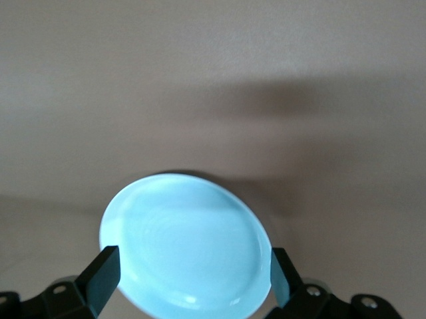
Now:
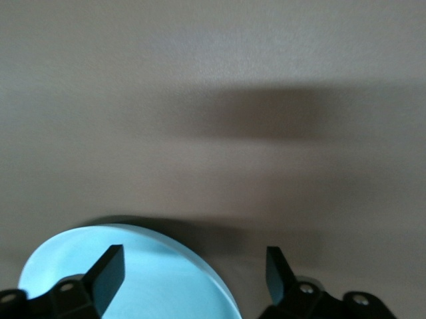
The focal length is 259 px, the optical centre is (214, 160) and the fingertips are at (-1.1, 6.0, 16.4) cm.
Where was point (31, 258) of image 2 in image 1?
[107, 208]
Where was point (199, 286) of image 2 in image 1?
[234, 218]
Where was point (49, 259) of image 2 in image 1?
[119, 209]
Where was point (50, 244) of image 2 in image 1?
[120, 196]
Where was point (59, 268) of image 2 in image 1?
[126, 215]
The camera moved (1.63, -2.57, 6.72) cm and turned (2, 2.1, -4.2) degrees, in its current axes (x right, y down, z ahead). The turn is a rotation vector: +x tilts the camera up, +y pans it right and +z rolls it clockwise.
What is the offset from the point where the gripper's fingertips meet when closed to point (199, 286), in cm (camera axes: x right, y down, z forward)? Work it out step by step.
Same point in image 1: (234, 218)
Lens distortion: small
Without the rotation = (234, 218) rotated by (-2, -2.1, 4.2) degrees = (220, 228)
Shift in y = 228 − 286 = -58 px
Pixels from centre = 228 − 160 = 68 px
Depth = (focal length × move down − pixels from centre × move ahead) / shift = (259 × (-2.57) − 68 × 6.72) / (-58) = (-665.63 − 456.96) / (-58) = -1122.59 / (-58) = 19.4 cm
Right of the camera = (x − centre x) × depth / focal length = (199 − 214) × 19.4 / 259 = -1.1 cm
Down from the camera = (y − centre y) × depth / focal length = (286 − 160) × 19.4 / 259 = 9.4 cm
From the fingertips = (right, down, depth) − fingertips = (-1.1, 9.4, 19.4) − (-1.1, 6.0, 16.4) = (0.0, 3.4, 3.0) cm
Is that point where the fingertips would close? no
